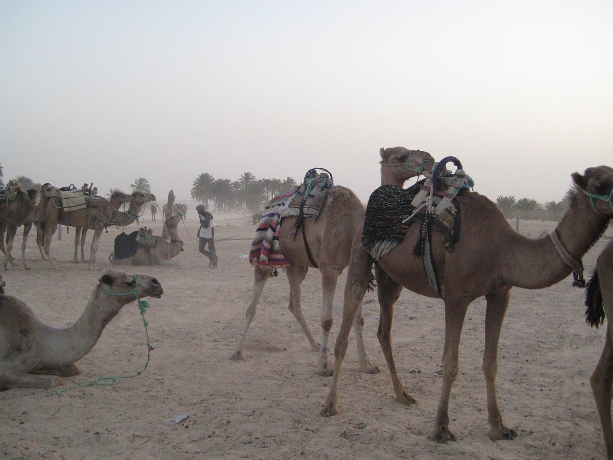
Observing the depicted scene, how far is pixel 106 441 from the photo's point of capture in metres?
4.16

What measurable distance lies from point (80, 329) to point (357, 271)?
3.05 metres

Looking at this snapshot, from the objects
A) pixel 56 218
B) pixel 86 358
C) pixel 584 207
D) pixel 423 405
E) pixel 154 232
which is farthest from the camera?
pixel 154 232

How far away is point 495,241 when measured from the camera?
13.5ft

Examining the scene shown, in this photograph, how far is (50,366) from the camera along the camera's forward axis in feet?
17.7

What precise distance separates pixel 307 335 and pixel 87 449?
3.73 m

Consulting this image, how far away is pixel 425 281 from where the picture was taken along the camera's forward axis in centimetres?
471

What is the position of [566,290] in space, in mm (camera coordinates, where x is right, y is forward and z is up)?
(6012, 11404, -1394)

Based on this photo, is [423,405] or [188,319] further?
[188,319]

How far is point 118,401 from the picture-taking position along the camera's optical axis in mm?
5073

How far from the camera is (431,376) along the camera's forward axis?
20.0 feet

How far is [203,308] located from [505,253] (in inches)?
272

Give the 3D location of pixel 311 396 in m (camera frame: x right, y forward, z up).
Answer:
(0.05, 5.42, -1.82)

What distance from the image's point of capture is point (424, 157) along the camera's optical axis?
5.31 metres

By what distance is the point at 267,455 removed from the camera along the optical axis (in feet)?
13.1

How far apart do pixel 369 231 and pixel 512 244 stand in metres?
1.43

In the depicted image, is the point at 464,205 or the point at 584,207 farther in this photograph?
the point at 464,205

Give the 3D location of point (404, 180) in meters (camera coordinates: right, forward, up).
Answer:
(1.12, 5.67, 0.57)

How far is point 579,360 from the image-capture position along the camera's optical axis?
6483 millimetres

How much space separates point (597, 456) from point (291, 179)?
65.6 m

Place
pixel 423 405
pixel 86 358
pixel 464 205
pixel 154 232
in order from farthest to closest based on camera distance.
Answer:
pixel 154 232, pixel 86 358, pixel 423 405, pixel 464 205

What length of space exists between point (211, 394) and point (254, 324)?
10.5ft

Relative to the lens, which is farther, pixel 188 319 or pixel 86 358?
pixel 188 319
